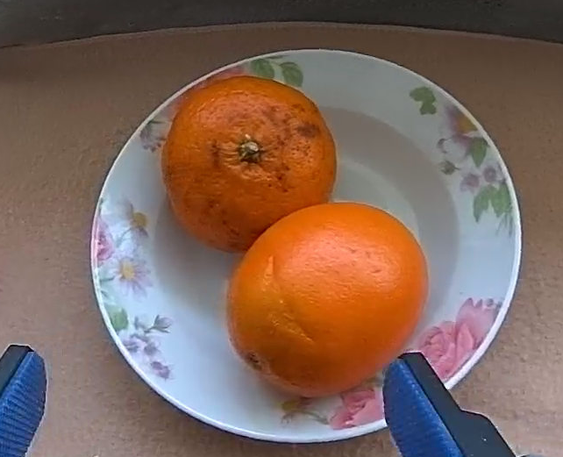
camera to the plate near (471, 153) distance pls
It's roughly 222 mm from the lens.
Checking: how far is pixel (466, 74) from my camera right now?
The depth is 265 mm.
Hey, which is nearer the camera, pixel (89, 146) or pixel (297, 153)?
Pretty sure it's pixel (297, 153).
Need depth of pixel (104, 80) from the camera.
Its depth is about 295 mm.
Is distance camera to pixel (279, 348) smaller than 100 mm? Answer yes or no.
no
